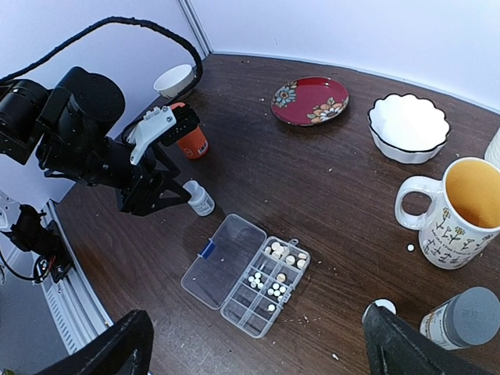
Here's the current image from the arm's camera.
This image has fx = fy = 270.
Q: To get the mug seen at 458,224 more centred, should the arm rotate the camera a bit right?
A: yes
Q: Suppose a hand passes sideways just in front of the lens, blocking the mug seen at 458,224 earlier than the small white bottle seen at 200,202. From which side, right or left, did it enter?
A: right
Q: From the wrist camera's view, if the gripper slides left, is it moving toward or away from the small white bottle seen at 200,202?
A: toward
